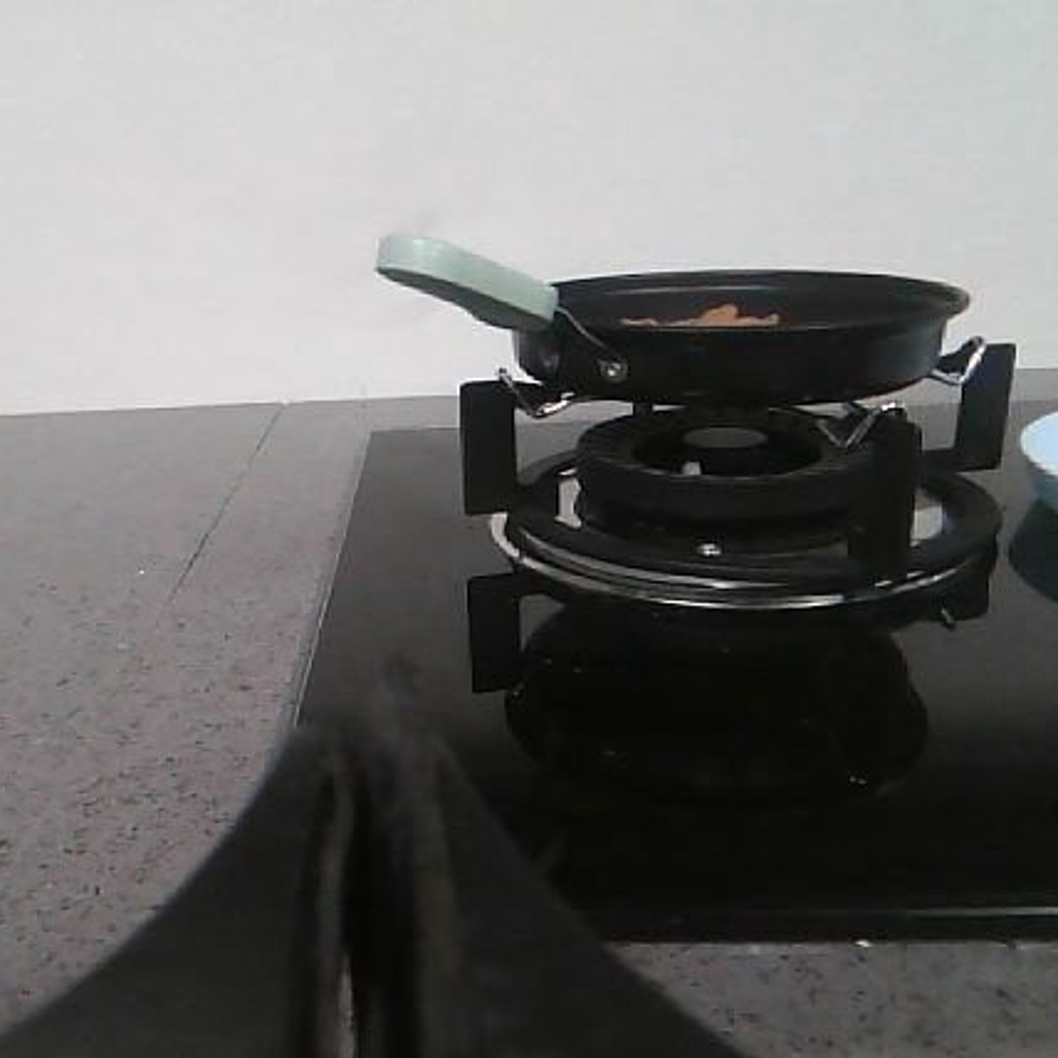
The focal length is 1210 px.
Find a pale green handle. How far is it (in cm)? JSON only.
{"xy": [441, 270], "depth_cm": 34.7}
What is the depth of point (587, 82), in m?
0.678
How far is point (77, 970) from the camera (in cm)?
25.5
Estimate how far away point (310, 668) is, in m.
0.378
